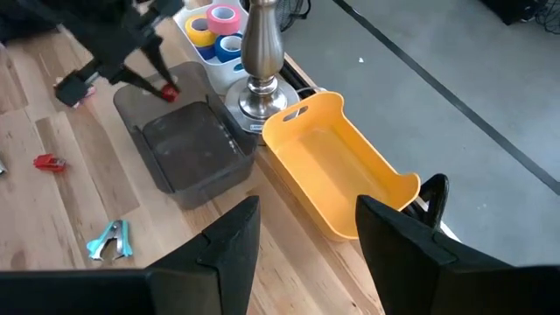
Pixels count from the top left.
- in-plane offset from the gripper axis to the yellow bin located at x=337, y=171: 0.071 meters right / 0.124 meters down
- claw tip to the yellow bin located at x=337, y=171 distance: 0.352 meters
